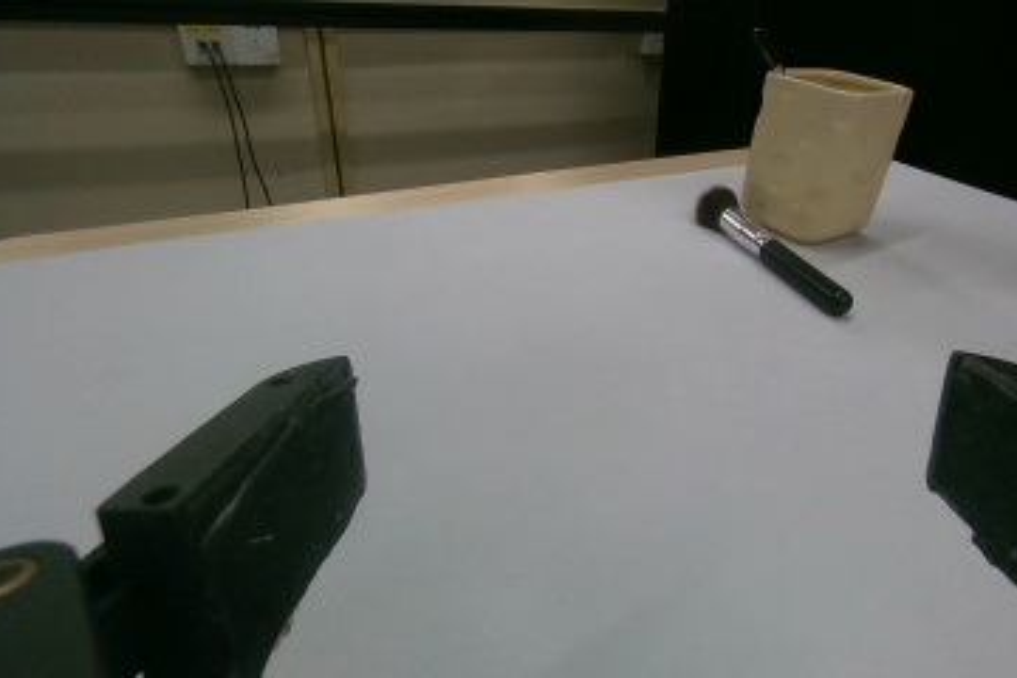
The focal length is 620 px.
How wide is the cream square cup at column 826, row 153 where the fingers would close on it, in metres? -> My estimate is 0.099 m.
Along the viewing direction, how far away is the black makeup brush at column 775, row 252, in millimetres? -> Its depth is about 405 mm.
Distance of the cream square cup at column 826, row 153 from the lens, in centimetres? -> Its depth is about 41.4 cm.
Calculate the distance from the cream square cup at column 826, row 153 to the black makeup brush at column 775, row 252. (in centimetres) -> My estimate is 7.9 cm.
